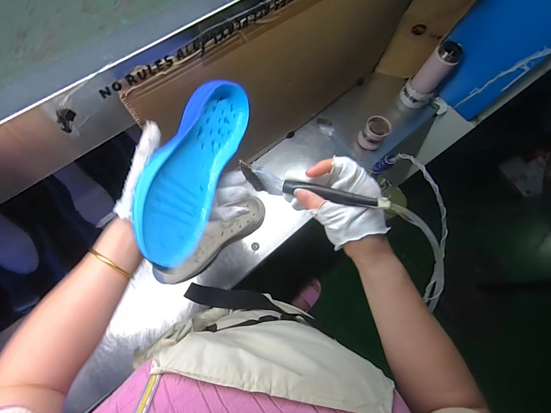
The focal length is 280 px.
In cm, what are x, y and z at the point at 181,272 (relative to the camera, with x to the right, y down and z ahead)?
(-20.7, 14.5, 61.3)

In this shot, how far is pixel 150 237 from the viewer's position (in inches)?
12.70

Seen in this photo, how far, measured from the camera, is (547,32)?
23.18 inches

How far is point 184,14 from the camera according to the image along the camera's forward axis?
0.325 metres

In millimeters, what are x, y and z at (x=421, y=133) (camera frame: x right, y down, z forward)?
(509, -252, 968)

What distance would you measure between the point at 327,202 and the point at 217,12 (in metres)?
0.264

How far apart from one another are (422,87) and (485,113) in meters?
0.205

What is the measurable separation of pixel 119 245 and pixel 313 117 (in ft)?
2.076

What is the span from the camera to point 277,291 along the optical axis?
4.697 feet

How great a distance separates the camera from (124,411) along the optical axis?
0.210m

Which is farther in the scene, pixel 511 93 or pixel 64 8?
pixel 511 93

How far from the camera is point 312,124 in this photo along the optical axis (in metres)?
0.785

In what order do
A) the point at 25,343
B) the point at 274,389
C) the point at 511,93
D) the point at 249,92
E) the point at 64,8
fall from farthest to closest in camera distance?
1. the point at 511,93
2. the point at 249,92
3. the point at 64,8
4. the point at 25,343
5. the point at 274,389

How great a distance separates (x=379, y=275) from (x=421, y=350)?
93mm

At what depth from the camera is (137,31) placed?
1.032ft

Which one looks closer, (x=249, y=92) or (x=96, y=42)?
(x=96, y=42)

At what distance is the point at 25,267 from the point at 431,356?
2.719ft

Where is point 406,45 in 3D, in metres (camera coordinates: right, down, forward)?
(0.356, -0.437, 0.758)

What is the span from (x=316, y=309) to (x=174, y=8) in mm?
1292

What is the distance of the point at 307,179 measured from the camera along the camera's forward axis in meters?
0.311

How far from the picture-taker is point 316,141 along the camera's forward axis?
76.9cm

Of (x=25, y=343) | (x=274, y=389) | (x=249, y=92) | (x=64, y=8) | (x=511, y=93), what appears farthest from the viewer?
(x=511, y=93)

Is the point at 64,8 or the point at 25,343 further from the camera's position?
the point at 64,8
